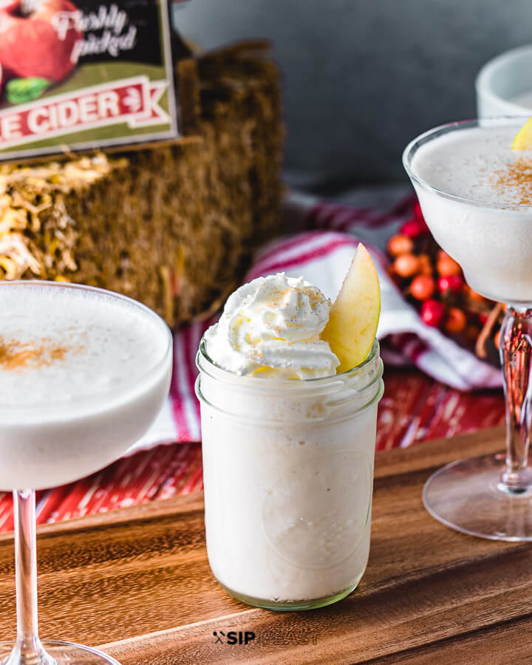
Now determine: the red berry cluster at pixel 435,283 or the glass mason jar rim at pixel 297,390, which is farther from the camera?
the red berry cluster
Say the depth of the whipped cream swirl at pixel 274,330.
22.0 in
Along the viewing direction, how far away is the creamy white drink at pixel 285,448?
22.2 in
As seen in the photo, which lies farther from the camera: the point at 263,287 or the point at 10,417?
the point at 263,287
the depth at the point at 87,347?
20.7 in
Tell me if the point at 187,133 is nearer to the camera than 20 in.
no
